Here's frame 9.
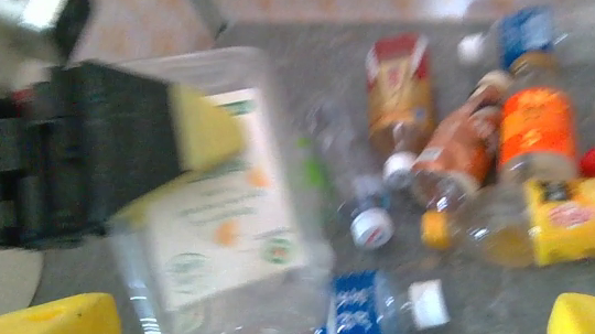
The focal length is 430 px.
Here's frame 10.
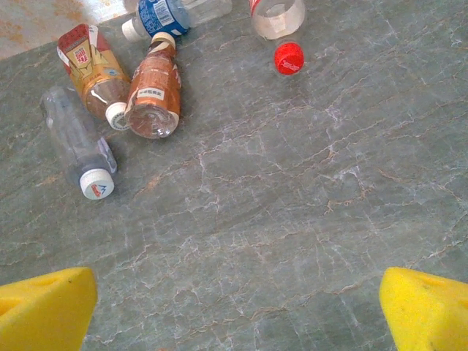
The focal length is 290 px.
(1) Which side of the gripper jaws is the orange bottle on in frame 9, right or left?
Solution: right
